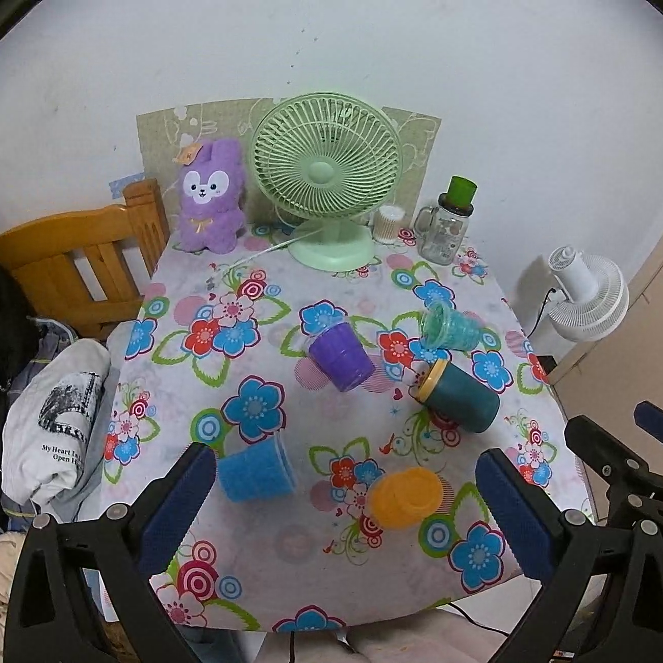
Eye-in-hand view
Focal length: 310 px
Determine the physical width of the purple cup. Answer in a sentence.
The purple cup is approximately 6.1 cm in width.
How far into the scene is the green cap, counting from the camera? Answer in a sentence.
The estimated depth of the green cap from the camera is 49.3 cm.
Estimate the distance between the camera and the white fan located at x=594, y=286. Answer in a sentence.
From the viewpoint of this photo, the white fan located at x=594, y=286 is 65.3 cm away.
